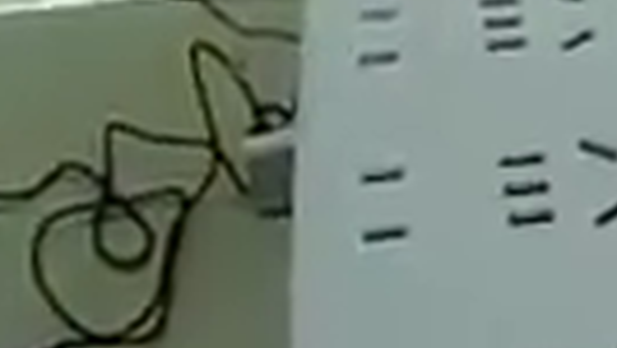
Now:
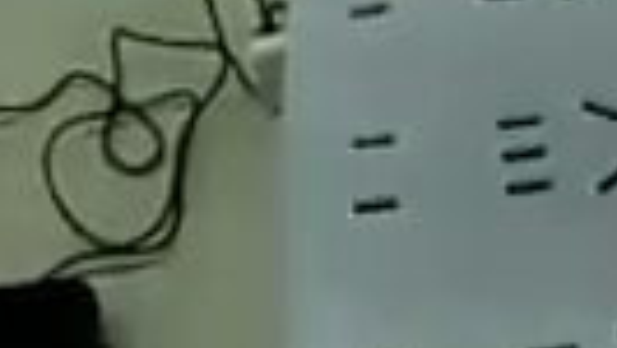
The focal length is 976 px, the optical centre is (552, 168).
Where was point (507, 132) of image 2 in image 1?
[510, 169]
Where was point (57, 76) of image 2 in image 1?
[50, 166]
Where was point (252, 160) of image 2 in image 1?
[242, 254]
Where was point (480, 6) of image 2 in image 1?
[484, 57]
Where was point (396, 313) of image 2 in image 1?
[402, 334]
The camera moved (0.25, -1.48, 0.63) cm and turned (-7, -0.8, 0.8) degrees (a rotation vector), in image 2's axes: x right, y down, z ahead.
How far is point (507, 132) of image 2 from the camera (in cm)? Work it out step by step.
Same point in image 1: (510, 169)
Lens distortion: small
With the camera's turn undone = (510, 169) rotated by (7, 0.8, -0.8) degrees = (523, 50)
Shift in y = 50 − 132 = -82 px
Pixels from centre = 50 − 168 = -118 px
Depth = (focal length × move down − pixels from centre × move ahead) / shift = (976 × (-1.48) − (-118) × 0.63) / (-82) = (-1444.48 − (-74.34)) / (-82) = -1370.14 / (-82) = 16.7 cm
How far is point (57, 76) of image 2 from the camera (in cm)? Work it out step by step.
Same point in image 1: (50, 166)
Lens distortion: too large to triangulate
Estimated depth ≈ 105.3 cm
